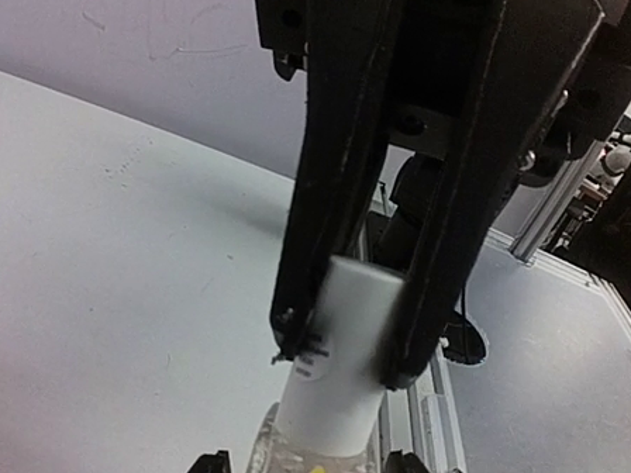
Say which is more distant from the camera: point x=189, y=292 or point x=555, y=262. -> Between point x=555, y=262 and point x=189, y=292, the one that lies farther from the camera is point x=555, y=262.
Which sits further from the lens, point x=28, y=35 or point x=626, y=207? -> Checking point x=626, y=207 against point x=28, y=35, the farther from the camera turns out to be point x=626, y=207.
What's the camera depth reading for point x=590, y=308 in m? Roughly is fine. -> Seen from the camera, point x=590, y=308 lies at a depth of 0.71 m.
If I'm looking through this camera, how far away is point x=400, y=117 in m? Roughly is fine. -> The camera sees point x=400, y=117 at a depth of 0.13 m.
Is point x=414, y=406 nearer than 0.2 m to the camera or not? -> nope
